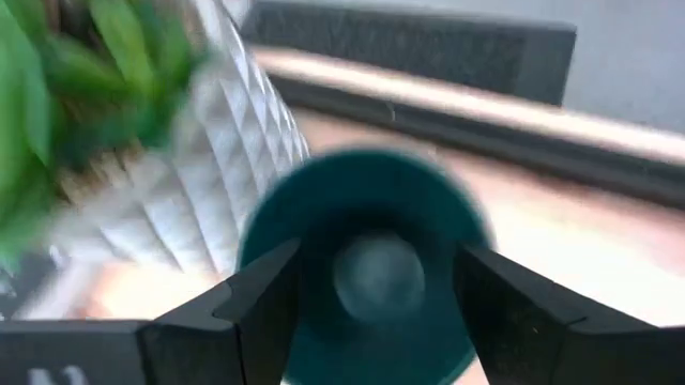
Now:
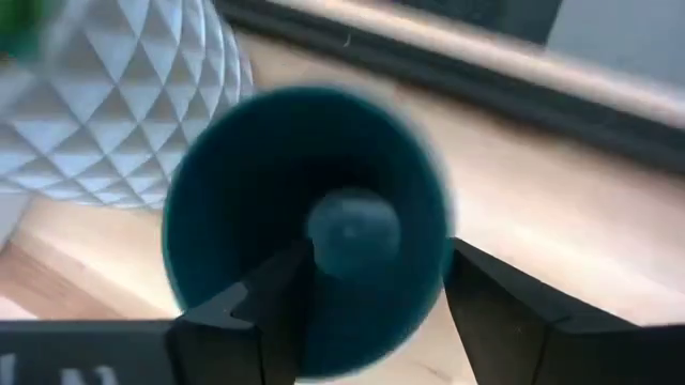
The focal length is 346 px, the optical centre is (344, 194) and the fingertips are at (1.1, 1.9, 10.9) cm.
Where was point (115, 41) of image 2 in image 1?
[223, 132]
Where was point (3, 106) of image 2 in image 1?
[142, 191]
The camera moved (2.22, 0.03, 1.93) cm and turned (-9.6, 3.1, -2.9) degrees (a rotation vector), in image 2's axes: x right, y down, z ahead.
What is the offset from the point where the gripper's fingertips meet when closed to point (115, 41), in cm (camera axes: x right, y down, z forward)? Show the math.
Same point in image 1: (223, 132)
Lens distortion: small
Corrected for the turn = (223, 132) rotated by (9.6, -3.1, 2.9) degrees = (200, 61)
Parallax in x = 200 - 115 = 85 px
Pixels from centre = 200 - 344 = -144 px
Depth = (focal length × move right - pixels from centre × move ahead) / parallax = (346 × 2.22 - (-144) × 1.93) / 85 = (768.12 - (-277.92)) / 85 = 1046.04 / 85 = 12.3 cm
Right of the camera = (x - centre x) × depth / focal length = (115 - 344) × 12.3 / 346 = -8.1 cm
Down from the camera = (y - centre y) × depth / focal length = (41 - 194) × 12.3 / 346 = -5.4 cm
From the fingertips = (right, down, depth) - fingertips = (-8.1, -5.4, 12.3) - (1.1, 1.9, 10.9) = (-9.2, -7.3, 1.4) cm
Between the fingers? no
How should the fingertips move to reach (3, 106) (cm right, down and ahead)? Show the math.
Same point in image 1: (142, 191)
Lens distortion: small
Corrected for the turn = (142, 191) rotated by (9.6, -3.1, 2.9) degrees = (114, 120)
Parallax in x = 114 - 3 = 111 px
Pixels from centre = 114 - 344 = -230 px
Depth = (focal length × move right - pixels from centre × move ahead) / parallax = (346 × 2.22 - (-230) × 1.93) / 111 = (768.12 - (-443.9)) / 111 = 1212.02 / 111 = 10.9 cm
Right of the camera = (x - centre x) × depth / focal length = (3 - 344) × 10.9 / 346 = -10.7 cm
Down from the camera = (y - centre y) × depth / focal length = (106 - 194) × 10.9 / 346 = -2.8 cm
From the fingertips = (right, down, depth) - fingertips = (-10.7, -2.8, 10.9) - (1.1, 1.9, 10.9) = (-11.8, -4.7, 0.0) cm
Between the fingers? no
